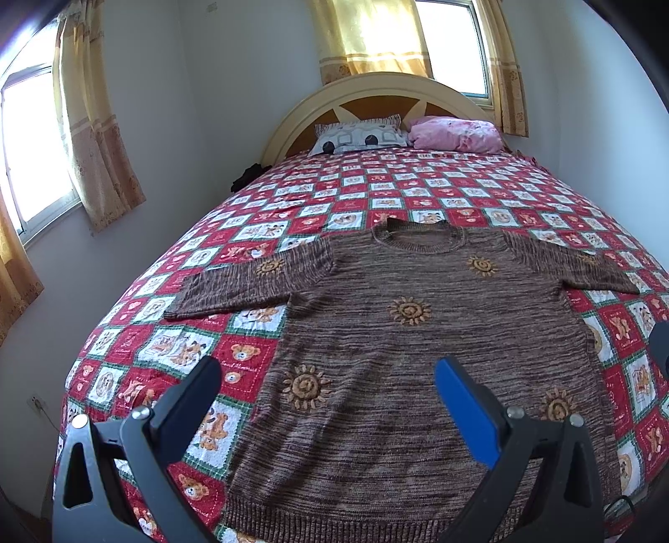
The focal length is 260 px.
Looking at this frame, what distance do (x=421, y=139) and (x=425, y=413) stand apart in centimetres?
146.0

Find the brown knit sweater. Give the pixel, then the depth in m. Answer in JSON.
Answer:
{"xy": [418, 355], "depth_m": 0.257}

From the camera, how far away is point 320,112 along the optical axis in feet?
4.978

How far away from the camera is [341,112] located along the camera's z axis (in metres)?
1.496

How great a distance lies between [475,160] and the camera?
98.5cm

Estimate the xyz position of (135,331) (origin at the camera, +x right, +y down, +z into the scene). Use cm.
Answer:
(-35.2, 8.6, 36.9)

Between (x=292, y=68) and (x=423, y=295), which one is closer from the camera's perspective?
(x=423, y=295)

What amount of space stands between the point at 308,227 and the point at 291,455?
473 mm

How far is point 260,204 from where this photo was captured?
2.726ft

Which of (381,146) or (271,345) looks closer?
(271,345)

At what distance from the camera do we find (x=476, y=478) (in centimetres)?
13.9

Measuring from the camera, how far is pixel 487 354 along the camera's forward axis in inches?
9.22

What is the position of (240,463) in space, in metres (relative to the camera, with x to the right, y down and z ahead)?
(-0.081, 0.169, 0.188)

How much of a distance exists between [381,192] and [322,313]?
49.8 centimetres

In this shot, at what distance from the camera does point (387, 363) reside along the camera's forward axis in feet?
0.845

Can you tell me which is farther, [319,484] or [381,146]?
[381,146]

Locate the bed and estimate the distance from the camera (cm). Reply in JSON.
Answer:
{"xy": [138, 347], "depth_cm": 33.6}

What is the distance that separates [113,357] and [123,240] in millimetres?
1140

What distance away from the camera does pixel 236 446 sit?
20.1 centimetres
